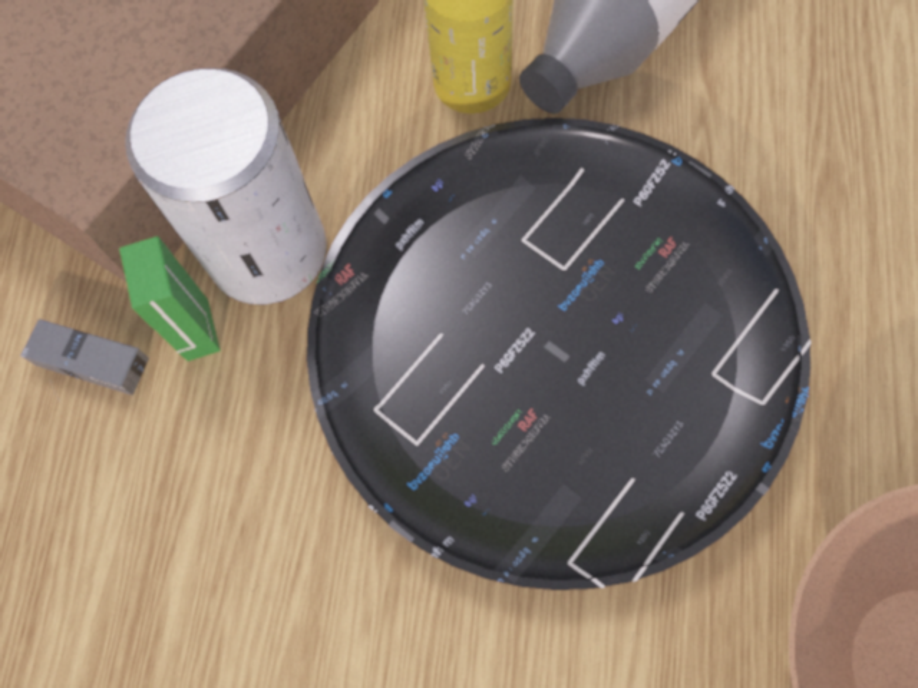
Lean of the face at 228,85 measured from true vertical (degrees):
90°
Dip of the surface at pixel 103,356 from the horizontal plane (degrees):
0°
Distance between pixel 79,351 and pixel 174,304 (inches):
3 inches
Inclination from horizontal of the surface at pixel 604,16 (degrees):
32°
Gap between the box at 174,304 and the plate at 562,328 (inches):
2 inches
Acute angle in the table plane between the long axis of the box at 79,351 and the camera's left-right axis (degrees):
17°
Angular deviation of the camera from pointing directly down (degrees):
20°
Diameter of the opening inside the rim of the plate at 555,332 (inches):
9 inches
